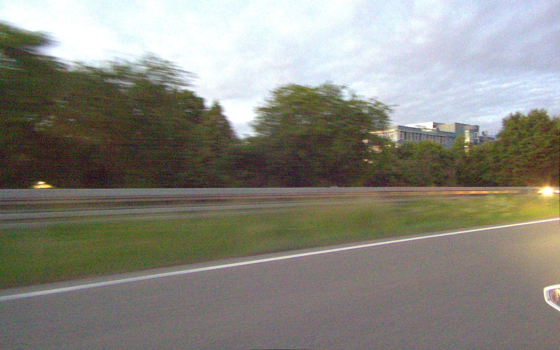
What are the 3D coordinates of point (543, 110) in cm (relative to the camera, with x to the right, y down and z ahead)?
(3968, -968, 4357)

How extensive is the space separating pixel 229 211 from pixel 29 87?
17132 mm

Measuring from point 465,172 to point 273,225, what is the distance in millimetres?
58342

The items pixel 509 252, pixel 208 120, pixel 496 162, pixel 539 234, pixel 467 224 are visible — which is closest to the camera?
pixel 509 252

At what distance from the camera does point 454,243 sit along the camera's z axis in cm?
649

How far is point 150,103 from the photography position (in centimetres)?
1839

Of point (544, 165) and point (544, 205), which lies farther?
point (544, 165)

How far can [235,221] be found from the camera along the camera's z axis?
22.1 ft

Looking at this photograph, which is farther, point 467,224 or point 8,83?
point 8,83

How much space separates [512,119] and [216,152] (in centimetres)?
4878

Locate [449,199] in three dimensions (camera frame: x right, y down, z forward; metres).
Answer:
(7.78, 1.01, 13.39)

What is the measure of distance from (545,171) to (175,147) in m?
59.4

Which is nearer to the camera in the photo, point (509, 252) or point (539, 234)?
point (509, 252)

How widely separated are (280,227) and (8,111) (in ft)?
50.3

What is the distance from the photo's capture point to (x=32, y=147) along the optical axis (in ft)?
51.6

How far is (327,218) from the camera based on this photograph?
7.62 meters

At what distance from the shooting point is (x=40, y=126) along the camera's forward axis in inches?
682

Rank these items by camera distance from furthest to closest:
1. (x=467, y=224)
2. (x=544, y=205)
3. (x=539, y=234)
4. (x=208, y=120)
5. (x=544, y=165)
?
(x=544, y=165), (x=208, y=120), (x=544, y=205), (x=467, y=224), (x=539, y=234)

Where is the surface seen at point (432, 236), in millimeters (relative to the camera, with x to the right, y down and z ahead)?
(3777, 1442, 7216)

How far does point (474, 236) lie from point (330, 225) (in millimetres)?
3739

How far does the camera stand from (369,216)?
338 inches

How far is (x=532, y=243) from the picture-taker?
6675 millimetres

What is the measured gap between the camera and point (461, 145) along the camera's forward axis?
55.7 metres
